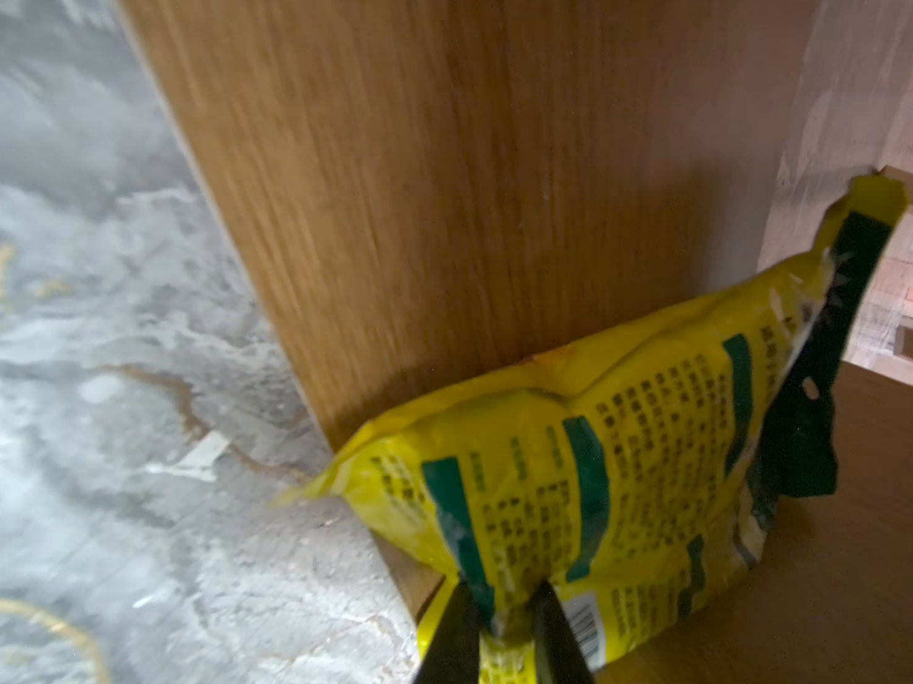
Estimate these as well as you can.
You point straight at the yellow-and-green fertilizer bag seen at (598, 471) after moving 17 mm to the right and 33 mm up.
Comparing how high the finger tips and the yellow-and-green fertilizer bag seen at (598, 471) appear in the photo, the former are lower.
